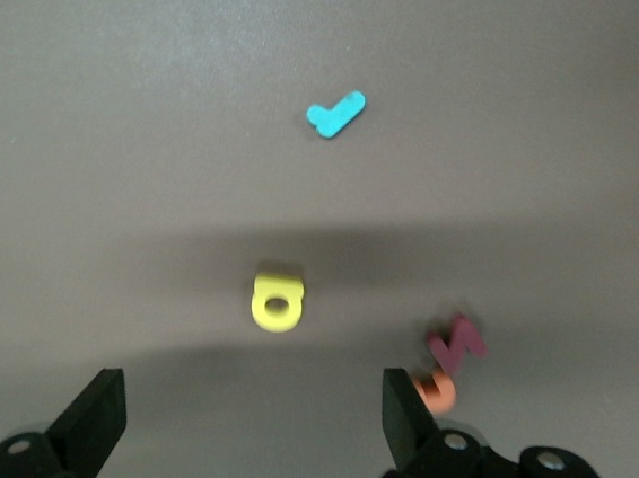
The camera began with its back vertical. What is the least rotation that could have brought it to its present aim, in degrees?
76 degrees
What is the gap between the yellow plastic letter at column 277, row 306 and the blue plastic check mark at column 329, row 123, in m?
0.068 metres
